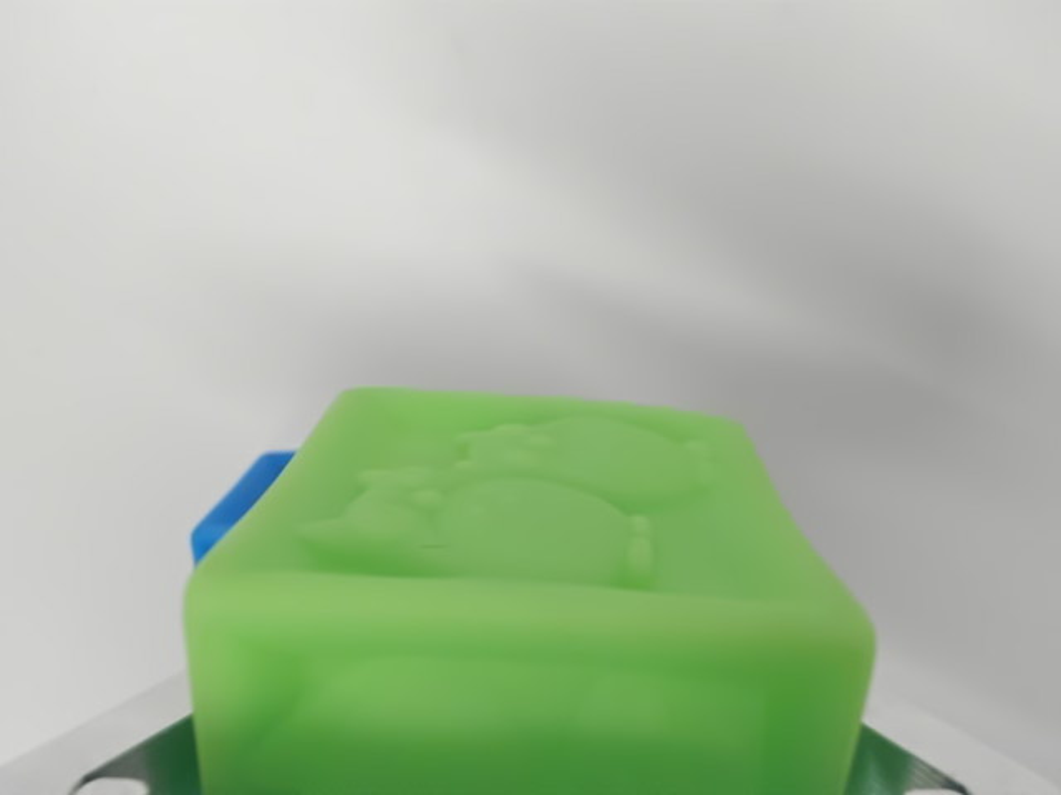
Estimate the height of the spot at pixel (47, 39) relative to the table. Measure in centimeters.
0.0 cm
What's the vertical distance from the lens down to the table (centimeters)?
23.2 cm
